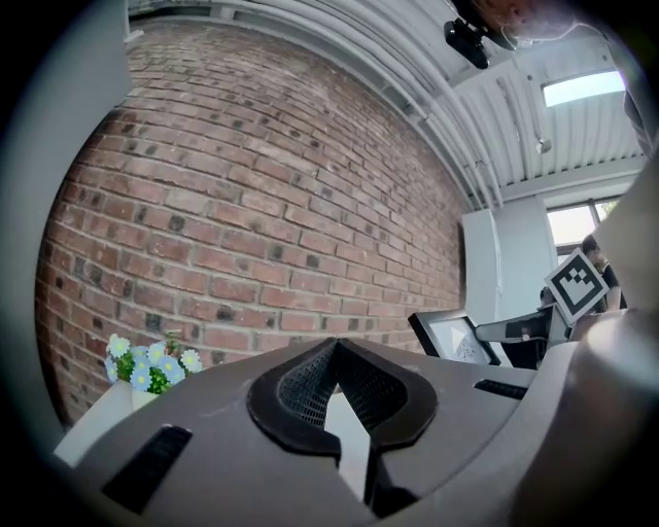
The distance separating the surface at (337, 292) and the surface at (361, 134) is roughly 72.1 centimeters.
Of the two, the surface at (321, 220) and the surface at (370, 388), the one nearest the camera is the surface at (370, 388).
The camera's distance to the surface at (361, 134) is greater than its distance to the surface at (282, 284) by 21.7 centimeters.
